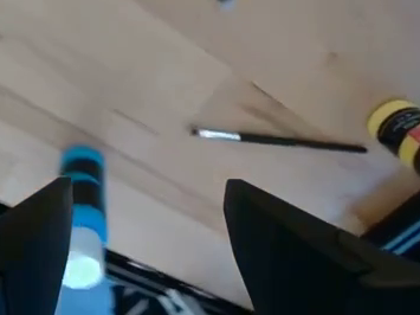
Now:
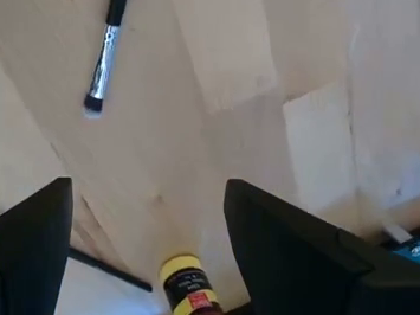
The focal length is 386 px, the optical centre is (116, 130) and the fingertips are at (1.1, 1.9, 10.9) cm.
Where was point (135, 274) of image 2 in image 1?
[340, 140]
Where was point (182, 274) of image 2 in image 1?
[393, 118]
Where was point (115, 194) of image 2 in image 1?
[283, 68]
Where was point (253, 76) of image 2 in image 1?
out of view
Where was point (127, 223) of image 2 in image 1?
[308, 92]
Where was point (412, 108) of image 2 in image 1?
out of view
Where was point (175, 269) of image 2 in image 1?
[383, 118]
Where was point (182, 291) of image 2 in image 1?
[400, 133]
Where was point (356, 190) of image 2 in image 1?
out of view
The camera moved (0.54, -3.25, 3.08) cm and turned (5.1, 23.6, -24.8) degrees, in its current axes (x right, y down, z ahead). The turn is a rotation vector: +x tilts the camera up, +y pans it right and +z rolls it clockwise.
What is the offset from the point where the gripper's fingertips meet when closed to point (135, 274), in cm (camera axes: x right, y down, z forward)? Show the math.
Same point in image 1: (340, 140)
Lens distortion: small
Corrected for the turn = (340, 140) rotated by (-5.1, -23.6, 24.8) degrees = (138, 222)
Disparity in y = 222 − 274 = -52 px
Pixels from centre = 222 − 130 = 92 px
Depth = (focal length × move down − pixels from centre × move ahead) ÷ disparity = (386 × (-3.25) − 92 × 3.08) ÷ (-52) = (-1254.5 − 283.36) ÷ (-52) = -1537.86 ÷ (-52) = 29.6 cm
Right of the camera = (x − centre x) × depth ÷ focal length = (135 − 116) × 29.6 ÷ 386 = 1.5 cm
Down from the camera = (y − centre y) × depth ÷ focal length = (274 − 130) × 29.6 ÷ 386 = 11.0 cm
From the fingertips = (right, down, depth) − fingertips = (1.5, 11.0, 29.6) − (1.1, 1.9, 10.9) = (0.4, 9.1, 18.7) cm
Would closing now pinch that exact spot? no
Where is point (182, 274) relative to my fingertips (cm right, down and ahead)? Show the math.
Same point in image 1: (393, 118)
Lens distortion: small
Corrected for the turn = (393, 118) rotated by (-5.1, -23.6, 24.8) degrees = (181, 219)
Disparity in y = 219 − 274 = -55 px
Pixels from centre = 219 − 130 = 89 px
Depth = (focal length × move down − pixels from centre × move ahead) ÷ disparity = (386 × (-3.25) − 89 × 3.08) ÷ (-55) = (-1254.5 − 274.12) ÷ (-55) = -1528.62 ÷ (-55) = 27.8 cm
Right of the camera = (x − centre x) × depth ÷ focal length = (182 − 116) × 27.8 ÷ 386 = 4.8 cm
Down from the camera = (y − centre y) × depth ÷ focal length = (274 − 130) × 27.8 ÷ 386 = 10.4 cm
From the fingertips = (right, down, depth) − fingertips = (4.8, 10.4, 27.8) − (1.1, 1.9, 10.9) = (3.7, 8.5, 16.9) cm
Would closing now pinch that exact spot? no
